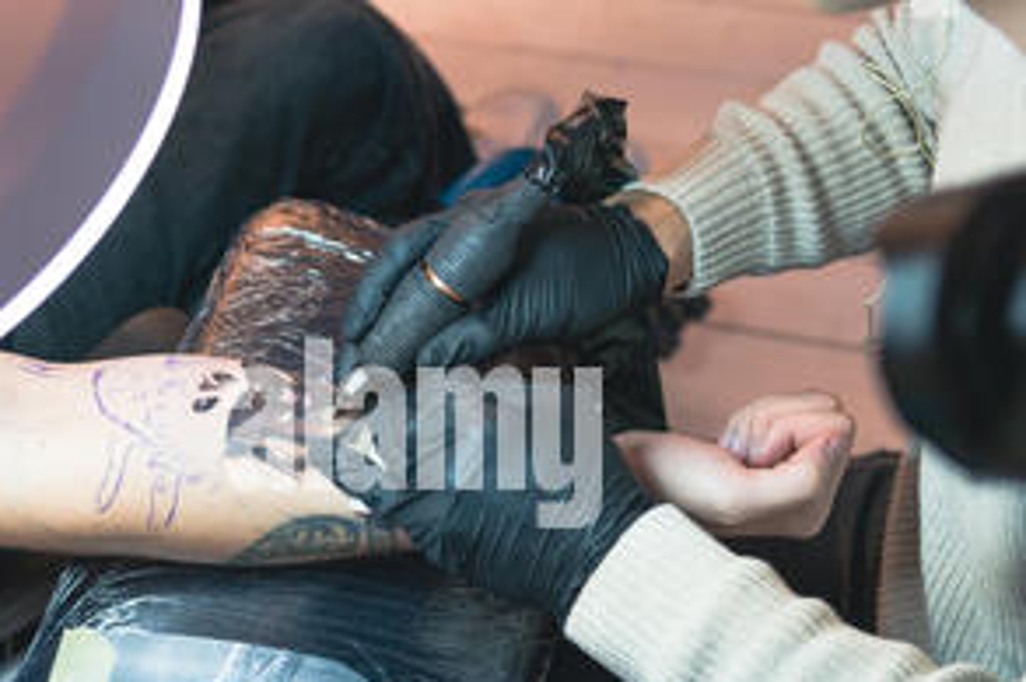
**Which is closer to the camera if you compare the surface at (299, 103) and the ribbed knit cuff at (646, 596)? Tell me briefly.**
The ribbed knit cuff at (646, 596), it seems.

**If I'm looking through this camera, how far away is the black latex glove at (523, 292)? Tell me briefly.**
Depth: 98.4 centimetres.

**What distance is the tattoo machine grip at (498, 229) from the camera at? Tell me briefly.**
Its depth is about 94.5 centimetres.

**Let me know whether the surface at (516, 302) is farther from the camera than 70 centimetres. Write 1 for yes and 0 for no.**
1

